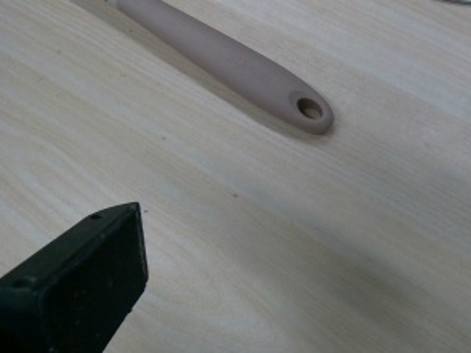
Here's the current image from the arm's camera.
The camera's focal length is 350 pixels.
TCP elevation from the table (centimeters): 4.9
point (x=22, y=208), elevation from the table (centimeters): 0.0
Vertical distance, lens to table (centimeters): 16.1
